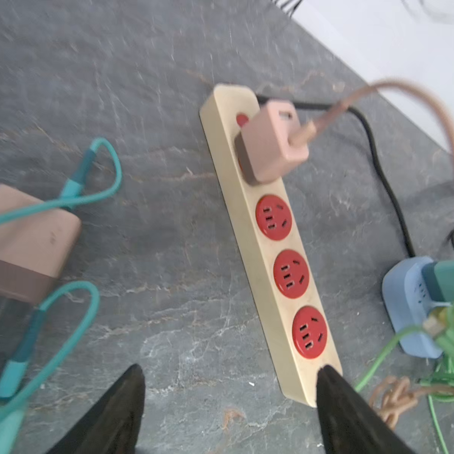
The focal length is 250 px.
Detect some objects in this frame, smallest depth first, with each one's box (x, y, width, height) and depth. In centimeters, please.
pink charger: [235, 100, 74, 85], 17.4 cm
beige power strip: [200, 85, 142, 322], 18.9 cm
blue power strip: [382, 257, 68, 102], 28.2 cm

